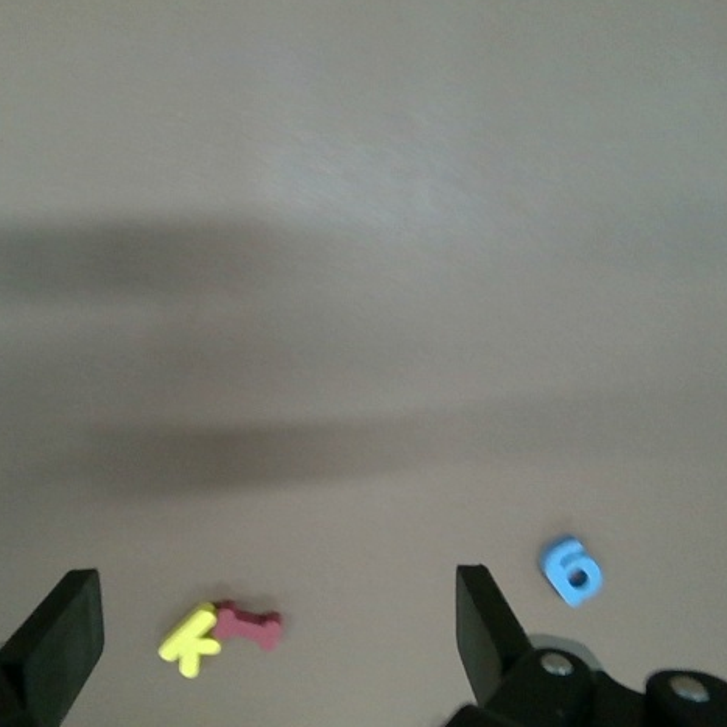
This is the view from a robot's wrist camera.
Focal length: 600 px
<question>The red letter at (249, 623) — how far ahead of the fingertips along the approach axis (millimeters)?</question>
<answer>114 mm</answer>
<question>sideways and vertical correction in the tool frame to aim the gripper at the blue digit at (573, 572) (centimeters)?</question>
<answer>right by 14.0 cm, down by 6.4 cm</answer>
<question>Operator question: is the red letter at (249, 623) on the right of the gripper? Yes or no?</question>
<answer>no</answer>
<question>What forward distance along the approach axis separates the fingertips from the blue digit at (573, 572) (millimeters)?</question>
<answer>129 mm</answer>
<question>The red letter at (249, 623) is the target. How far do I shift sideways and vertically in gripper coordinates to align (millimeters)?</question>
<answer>left by 21 mm, down by 82 mm</answer>
